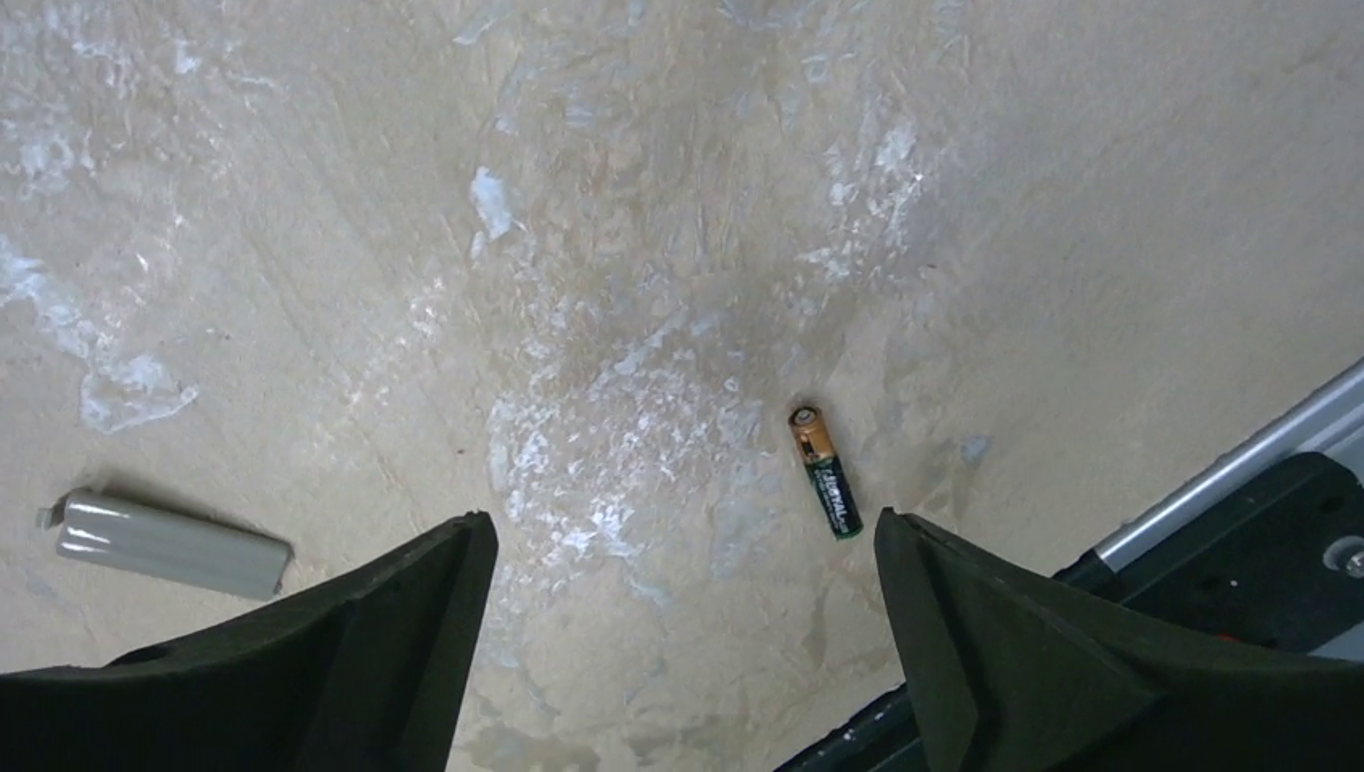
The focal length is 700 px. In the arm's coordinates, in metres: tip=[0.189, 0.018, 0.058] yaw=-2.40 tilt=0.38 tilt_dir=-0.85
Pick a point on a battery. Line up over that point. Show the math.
Battery: at (808, 418)
Where the gripper would land: (685, 412)
Gap right in the picture ≈ 0.034 m
Gap up in the picture ≈ -0.001 m
Picture right, in the arm's axes = (cos(yaw), sin(yaw)) = (cos(-2.40), sin(-2.40)) = (-0.737, -0.675)
Picture up, in the arm's axes = (-sin(yaw), cos(yaw)) = (0.675, -0.737)
Move = gap right × picture right + gap up × picture up = 0.034 × (-0.737, -0.675) + (-0.001) × (0.675, -0.737) = (-0.026, -0.022) m
Goal = tip + move = (0.189, 0.018) + (-0.026, -0.022) = (0.163, -0.004) m
Distance to move = √((-0.026)² + (-0.022)²) = 0.034 m
Lined up before moving (within 0.02 m)? 0.034 ≥ 0.02, so no
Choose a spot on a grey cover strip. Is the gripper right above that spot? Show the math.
Grey cover strip: at (121, 534)
Where the gripper would land: (685, 412)
Gap right in the picture ≈ -0.158 m
Gap up in the picture ≈ -0.030 m
Picture right, in the arm's axes = (cos(yaw), sin(yaw)) = (cos(-2.40), sin(-2.40)) = (-0.737, -0.675)
Picture up, in the arm's axes = (-sin(yaw), cos(yaw)) = (0.675, -0.737)
Move = gap right × picture right + gap up × picture up = -0.158 × (-0.737, -0.675) + (-0.030) × (0.675, -0.737) = (0.096, 0.129) m
Goal = tip + move = (0.189, 0.018) + (0.096, 0.129) = (0.285, 0.147) m
Distance to move = √(0.096² + 0.129²) = 0.161 m
Lined up (within 0.02 m)? 0.161 ≥ 0.02, so no
